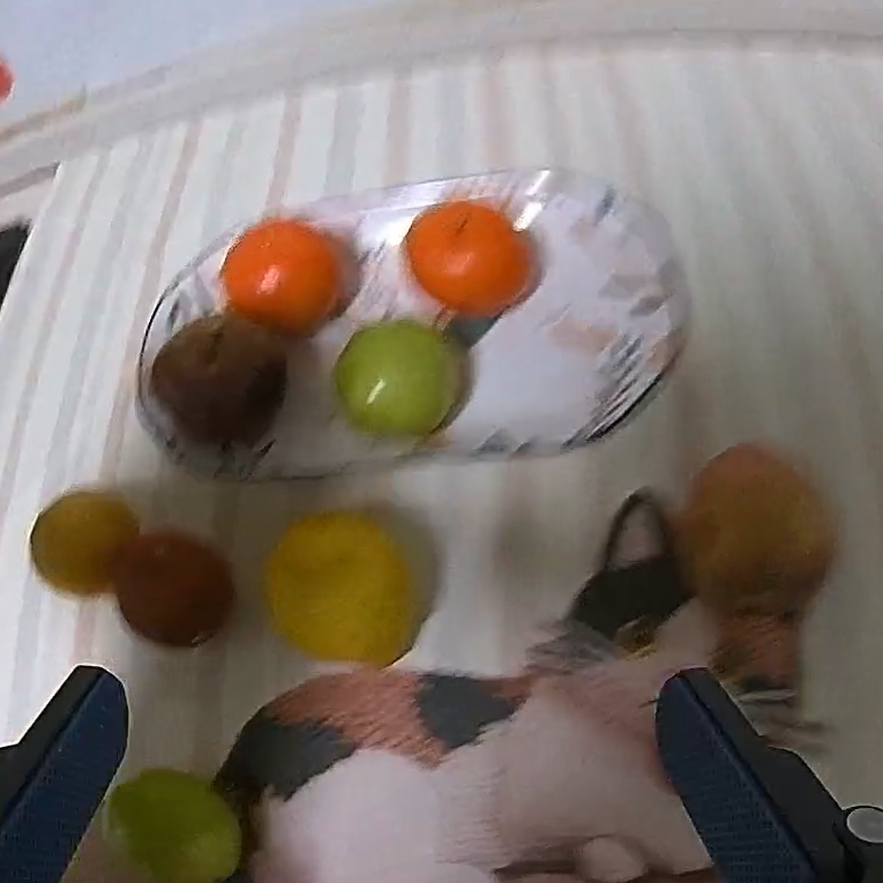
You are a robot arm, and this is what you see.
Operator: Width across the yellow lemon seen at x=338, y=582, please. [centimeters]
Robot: 5.9
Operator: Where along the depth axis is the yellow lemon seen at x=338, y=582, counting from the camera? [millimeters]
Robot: 269
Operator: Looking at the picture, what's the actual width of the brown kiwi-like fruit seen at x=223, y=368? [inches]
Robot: 2.5
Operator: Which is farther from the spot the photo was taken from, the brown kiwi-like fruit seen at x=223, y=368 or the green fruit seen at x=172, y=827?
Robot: brown kiwi-like fruit
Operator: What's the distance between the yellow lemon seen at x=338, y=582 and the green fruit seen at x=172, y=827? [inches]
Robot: 5.0
